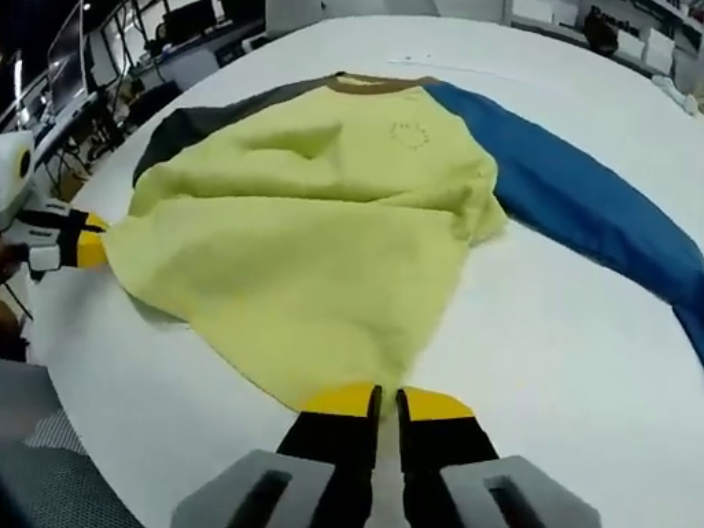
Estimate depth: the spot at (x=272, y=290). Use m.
Approximately 0.154 m.
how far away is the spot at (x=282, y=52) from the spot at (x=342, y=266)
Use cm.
Approximately 61.4 cm.
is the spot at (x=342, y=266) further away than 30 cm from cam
No.
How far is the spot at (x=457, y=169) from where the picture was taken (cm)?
Approximately 17.5 cm.
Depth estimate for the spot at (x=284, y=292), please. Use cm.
Approximately 15.2 cm.
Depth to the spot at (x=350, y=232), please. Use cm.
Approximately 15.2 cm.
